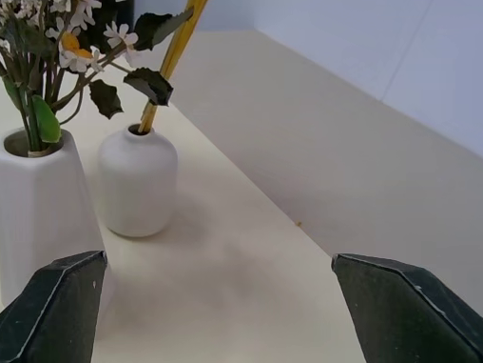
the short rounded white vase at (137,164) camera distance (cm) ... 31
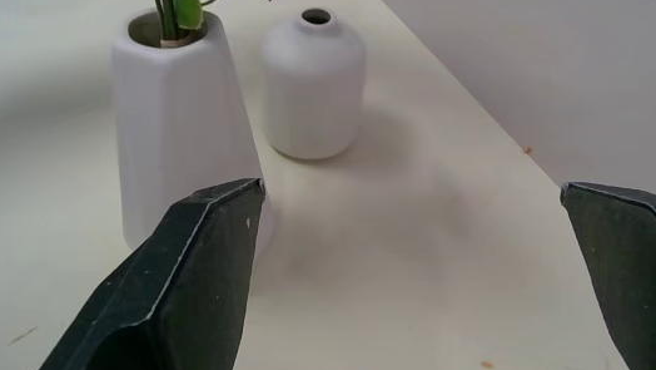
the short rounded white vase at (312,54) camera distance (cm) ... 30
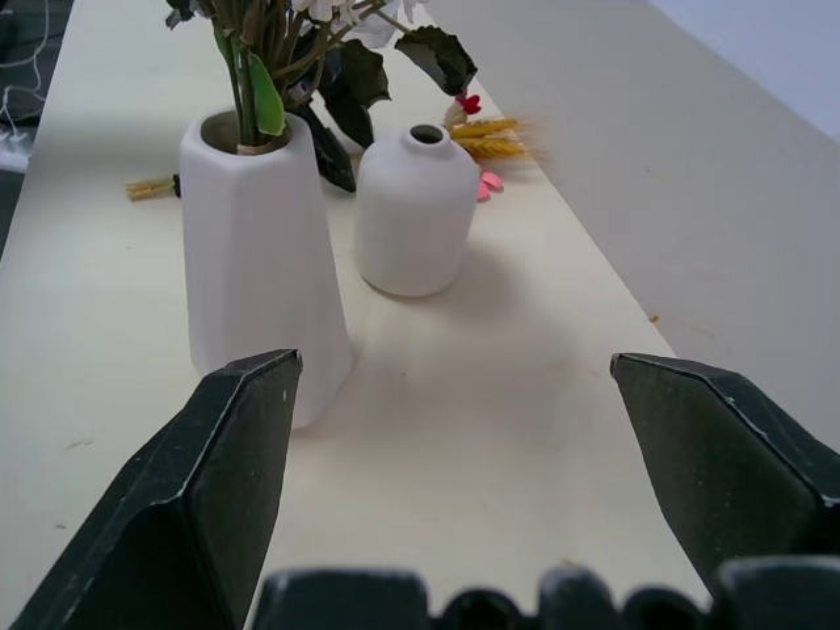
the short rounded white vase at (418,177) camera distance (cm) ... 27
